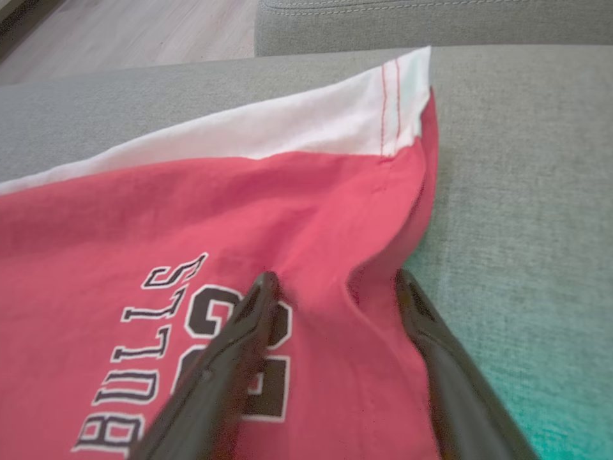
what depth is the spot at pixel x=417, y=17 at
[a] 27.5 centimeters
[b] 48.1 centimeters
a

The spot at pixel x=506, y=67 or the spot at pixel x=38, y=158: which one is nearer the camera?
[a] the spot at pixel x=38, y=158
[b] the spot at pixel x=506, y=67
b

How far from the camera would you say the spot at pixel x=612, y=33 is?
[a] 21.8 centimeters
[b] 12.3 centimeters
a

